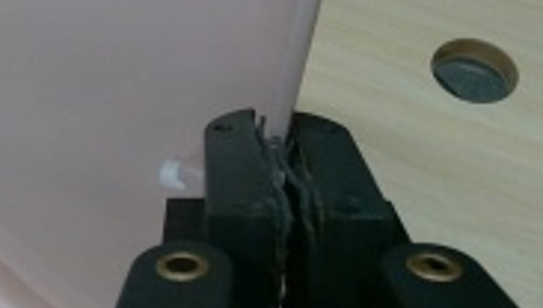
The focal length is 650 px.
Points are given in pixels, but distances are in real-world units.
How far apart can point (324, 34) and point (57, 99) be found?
0.26m

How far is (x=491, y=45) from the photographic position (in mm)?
403

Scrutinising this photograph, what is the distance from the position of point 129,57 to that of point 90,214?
1.82 inches

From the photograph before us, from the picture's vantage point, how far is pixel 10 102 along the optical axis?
0.552ft

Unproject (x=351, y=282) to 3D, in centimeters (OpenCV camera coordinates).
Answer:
(0.9, 1.6, 8.0)

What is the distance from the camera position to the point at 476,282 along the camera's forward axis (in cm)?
7.1

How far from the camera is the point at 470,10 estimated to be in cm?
41.8

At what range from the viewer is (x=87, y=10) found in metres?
0.15

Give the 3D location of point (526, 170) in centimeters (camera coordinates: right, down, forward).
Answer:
(13.4, 0.8, 35.6)

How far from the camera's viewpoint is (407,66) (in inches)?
15.44

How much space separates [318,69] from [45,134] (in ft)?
0.79

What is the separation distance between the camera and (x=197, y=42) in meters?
0.14

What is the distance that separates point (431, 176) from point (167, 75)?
0.23 m

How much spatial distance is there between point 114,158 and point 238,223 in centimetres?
9.4

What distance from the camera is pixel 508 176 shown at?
1.158 feet

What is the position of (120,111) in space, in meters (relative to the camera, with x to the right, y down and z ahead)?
(-0.039, -0.011, 0.161)

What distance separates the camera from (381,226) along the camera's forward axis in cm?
7.9

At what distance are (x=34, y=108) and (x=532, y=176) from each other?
0.900 feet
